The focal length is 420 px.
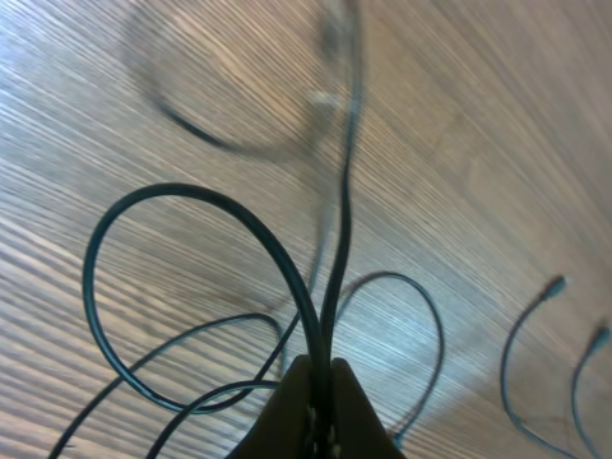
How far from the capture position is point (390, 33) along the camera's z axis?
0.277 meters

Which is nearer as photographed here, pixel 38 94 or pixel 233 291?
pixel 38 94

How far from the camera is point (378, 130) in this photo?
283 millimetres

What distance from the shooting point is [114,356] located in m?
0.226

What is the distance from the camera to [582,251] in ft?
1.369

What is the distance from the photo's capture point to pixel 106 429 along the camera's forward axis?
0.229 m

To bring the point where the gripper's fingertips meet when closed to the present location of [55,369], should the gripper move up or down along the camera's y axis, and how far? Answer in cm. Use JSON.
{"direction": "down", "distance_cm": 3.7}

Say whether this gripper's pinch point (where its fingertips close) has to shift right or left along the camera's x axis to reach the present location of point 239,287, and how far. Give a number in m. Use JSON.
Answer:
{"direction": "left", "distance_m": 0.044}

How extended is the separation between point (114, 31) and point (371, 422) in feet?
0.714

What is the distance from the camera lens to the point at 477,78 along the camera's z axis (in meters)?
0.318

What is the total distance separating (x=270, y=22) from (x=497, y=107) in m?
0.202

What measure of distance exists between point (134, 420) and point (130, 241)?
0.334ft

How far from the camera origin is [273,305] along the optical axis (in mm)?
264

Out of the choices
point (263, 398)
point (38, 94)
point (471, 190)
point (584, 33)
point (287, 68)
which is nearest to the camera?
point (38, 94)

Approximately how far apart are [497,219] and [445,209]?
64 mm

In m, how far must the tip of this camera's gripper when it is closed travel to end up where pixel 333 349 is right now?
0.201

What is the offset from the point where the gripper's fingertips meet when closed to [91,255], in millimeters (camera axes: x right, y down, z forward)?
(-112, -21, 119)

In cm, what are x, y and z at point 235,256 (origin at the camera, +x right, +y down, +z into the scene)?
(-4.2, 1.6, 24.9)

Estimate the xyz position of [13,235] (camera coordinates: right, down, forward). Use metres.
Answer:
(-0.137, 0.003, 0.198)

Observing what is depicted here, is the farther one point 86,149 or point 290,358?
point 290,358

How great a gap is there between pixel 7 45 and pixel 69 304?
0.123 meters

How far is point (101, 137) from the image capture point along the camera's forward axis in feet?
0.686

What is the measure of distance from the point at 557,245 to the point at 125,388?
0.392 m

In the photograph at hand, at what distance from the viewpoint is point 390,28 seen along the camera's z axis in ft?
0.907

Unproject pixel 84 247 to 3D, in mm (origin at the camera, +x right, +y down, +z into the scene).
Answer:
(-111, 9, 213)

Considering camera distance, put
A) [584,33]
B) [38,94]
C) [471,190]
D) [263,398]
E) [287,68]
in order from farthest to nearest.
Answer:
[584,33] > [471,190] > [263,398] > [287,68] > [38,94]

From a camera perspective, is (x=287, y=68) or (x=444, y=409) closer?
(x=287, y=68)
